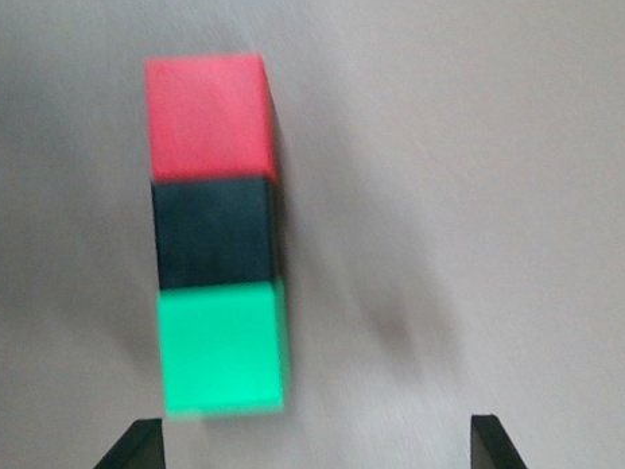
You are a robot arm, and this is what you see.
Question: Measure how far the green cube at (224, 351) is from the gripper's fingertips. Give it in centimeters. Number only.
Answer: 3.9

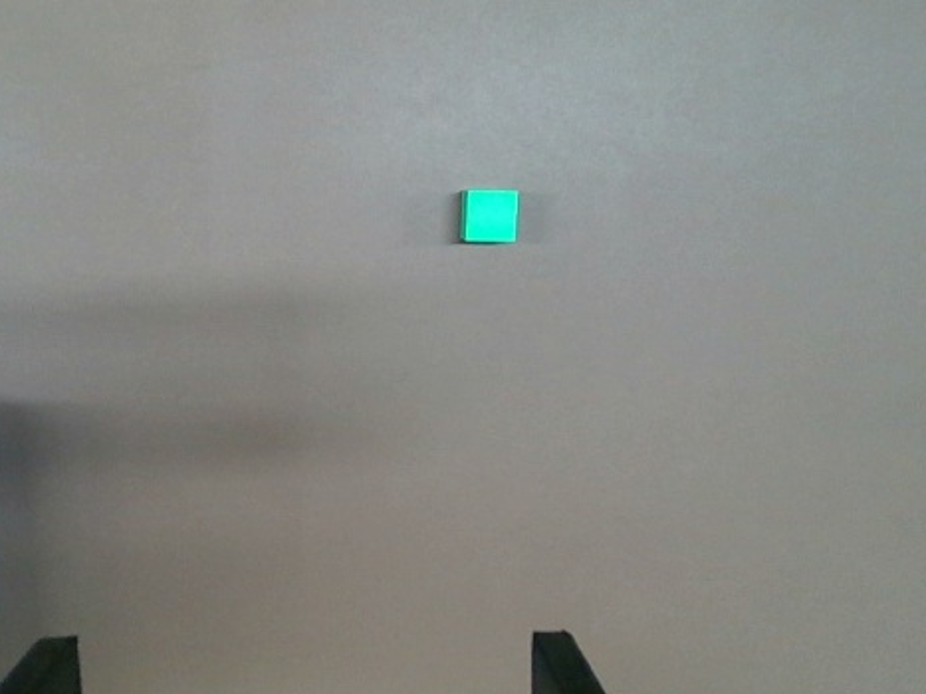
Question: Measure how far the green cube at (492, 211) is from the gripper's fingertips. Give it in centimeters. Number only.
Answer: 43.1

